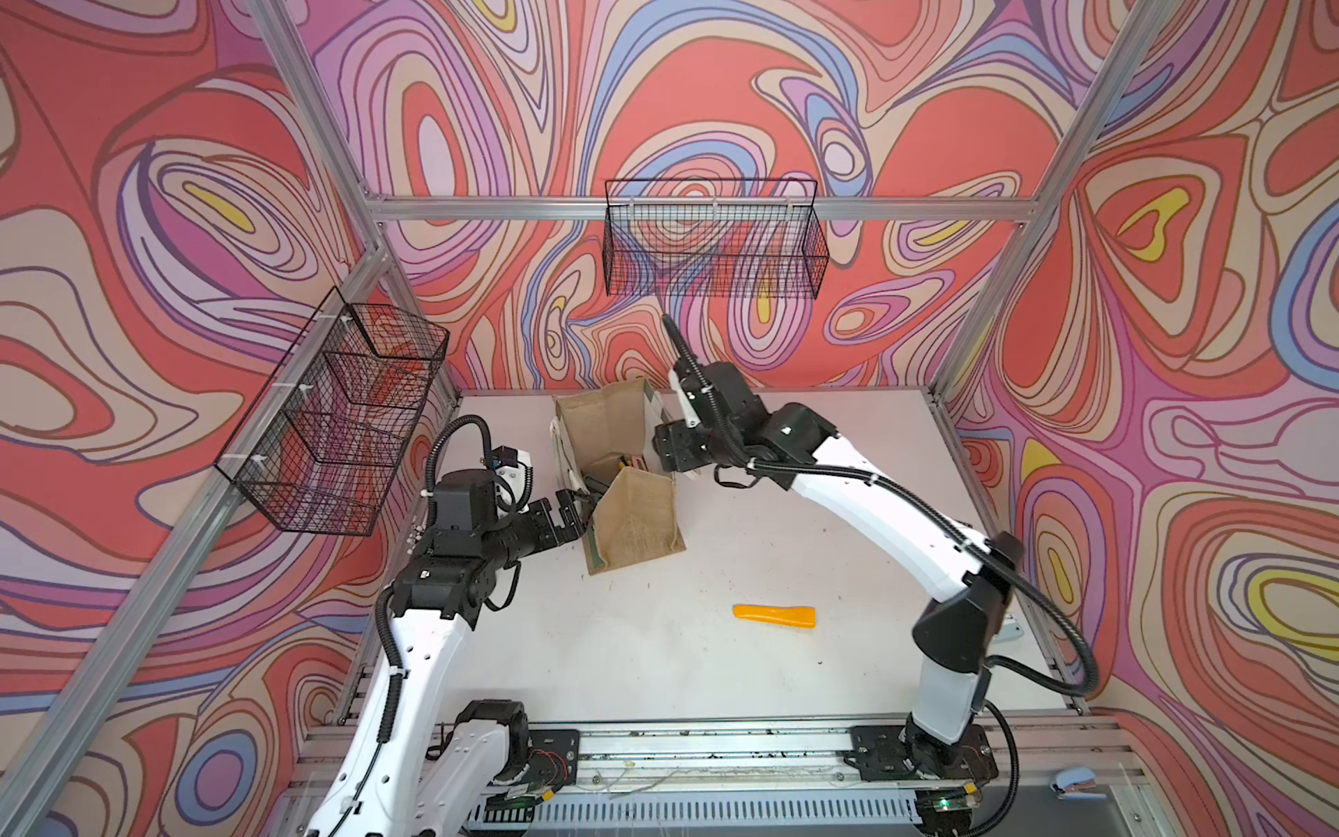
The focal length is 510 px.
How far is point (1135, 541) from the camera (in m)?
0.736
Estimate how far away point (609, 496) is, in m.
0.779
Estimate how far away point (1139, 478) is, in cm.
73.0
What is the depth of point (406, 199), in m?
0.895
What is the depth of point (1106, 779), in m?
0.726
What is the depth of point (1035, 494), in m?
0.942
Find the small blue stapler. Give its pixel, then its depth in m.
(1081, 780), 0.720 m
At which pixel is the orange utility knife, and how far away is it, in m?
(783, 616), 0.881 m
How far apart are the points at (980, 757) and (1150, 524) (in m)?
0.408
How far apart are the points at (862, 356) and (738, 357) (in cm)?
28.8
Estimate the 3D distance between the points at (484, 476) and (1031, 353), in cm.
91.8
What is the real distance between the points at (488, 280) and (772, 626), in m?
0.860
